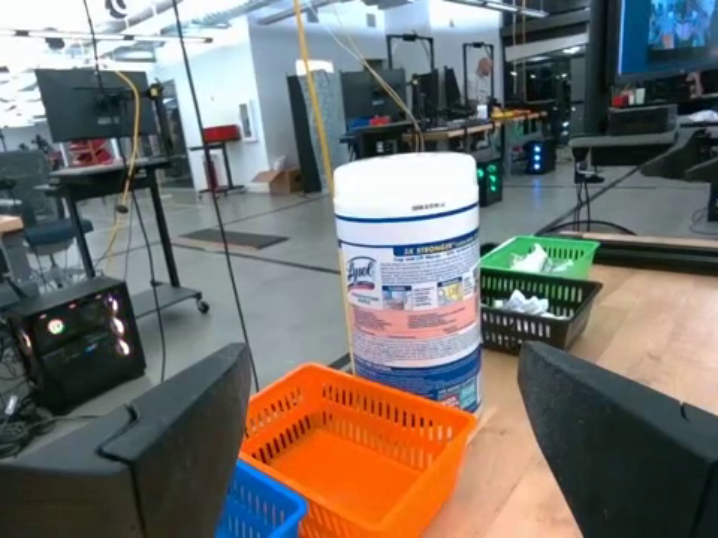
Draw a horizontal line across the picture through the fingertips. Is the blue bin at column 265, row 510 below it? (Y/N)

Y

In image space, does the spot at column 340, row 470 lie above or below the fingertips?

below

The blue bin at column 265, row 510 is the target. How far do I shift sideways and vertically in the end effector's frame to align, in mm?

51 left, 163 down

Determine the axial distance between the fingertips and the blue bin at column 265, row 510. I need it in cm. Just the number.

11.3

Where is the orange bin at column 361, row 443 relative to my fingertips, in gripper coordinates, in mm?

7 right, 197 down, 212 forward

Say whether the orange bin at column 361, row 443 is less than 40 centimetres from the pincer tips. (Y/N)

Y

